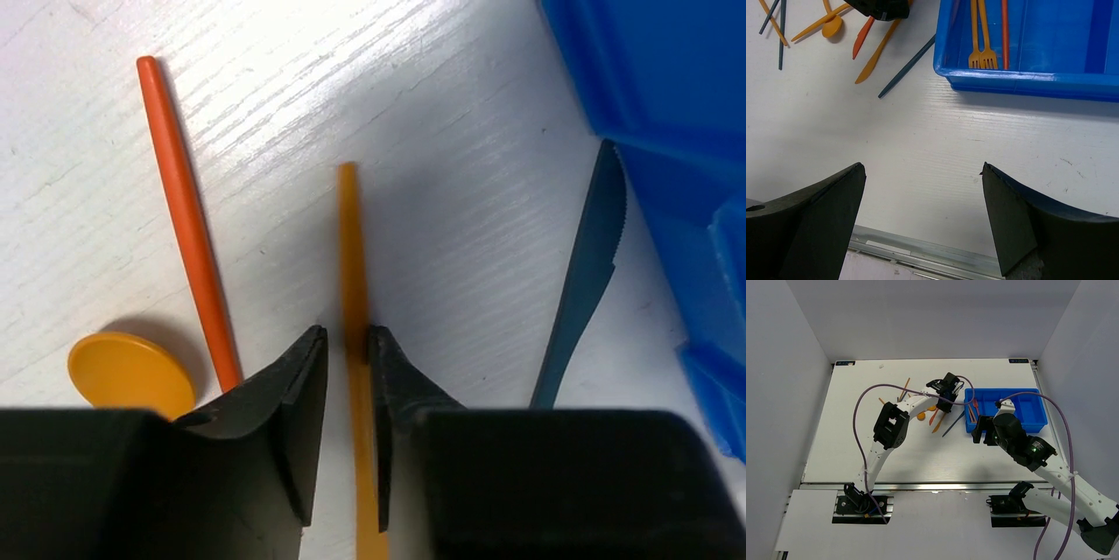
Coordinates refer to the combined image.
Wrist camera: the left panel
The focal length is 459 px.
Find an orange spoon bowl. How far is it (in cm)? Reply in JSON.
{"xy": [128, 371], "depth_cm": 14.2}
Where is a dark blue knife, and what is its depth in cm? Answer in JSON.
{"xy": [589, 268], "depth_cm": 14.1}
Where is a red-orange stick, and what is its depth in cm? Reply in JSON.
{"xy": [186, 233], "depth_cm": 13.4}
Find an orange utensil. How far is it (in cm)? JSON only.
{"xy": [347, 233], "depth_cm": 13.7}
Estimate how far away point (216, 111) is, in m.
0.124
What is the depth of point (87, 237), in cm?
13.7
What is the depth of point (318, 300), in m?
0.146
